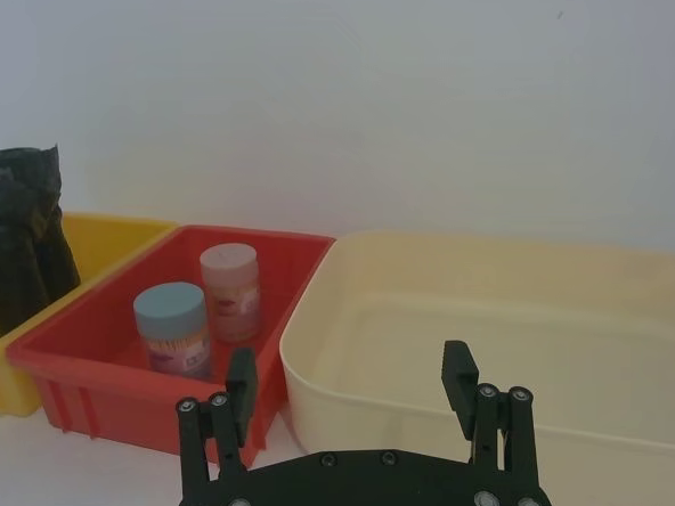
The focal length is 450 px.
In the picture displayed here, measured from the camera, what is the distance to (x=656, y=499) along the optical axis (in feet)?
0.764

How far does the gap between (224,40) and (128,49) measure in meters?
0.116

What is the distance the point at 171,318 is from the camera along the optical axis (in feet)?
1.012

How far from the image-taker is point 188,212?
56.7 cm

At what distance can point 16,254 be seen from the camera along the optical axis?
37.6 centimetres

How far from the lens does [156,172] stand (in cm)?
55.2

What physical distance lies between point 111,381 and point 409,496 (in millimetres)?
227

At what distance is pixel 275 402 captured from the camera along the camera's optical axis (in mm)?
321

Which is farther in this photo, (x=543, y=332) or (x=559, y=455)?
(x=543, y=332)

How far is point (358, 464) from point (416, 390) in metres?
0.265

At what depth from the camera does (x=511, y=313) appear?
1.515ft

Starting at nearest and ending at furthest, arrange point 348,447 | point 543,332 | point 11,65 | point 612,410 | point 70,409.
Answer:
point 348,447 → point 70,409 → point 612,410 → point 543,332 → point 11,65

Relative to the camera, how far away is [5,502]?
0.884 ft

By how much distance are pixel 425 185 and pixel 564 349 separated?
21.3 centimetres

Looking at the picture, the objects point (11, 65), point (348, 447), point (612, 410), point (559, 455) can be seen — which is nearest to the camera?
point (559, 455)

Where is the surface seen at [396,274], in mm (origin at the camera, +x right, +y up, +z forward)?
(62, -22, 480)

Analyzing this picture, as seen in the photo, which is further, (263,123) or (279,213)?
(279,213)

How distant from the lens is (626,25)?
40.0 centimetres

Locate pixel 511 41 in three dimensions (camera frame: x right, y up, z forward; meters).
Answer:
(0.162, 0.198, 0.421)

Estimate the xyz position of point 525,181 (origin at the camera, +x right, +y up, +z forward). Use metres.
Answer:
(0.195, 0.074, 0.471)

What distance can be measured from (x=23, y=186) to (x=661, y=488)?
51.5 cm

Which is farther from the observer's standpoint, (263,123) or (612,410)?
(263,123)

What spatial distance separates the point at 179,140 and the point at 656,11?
0.488 m
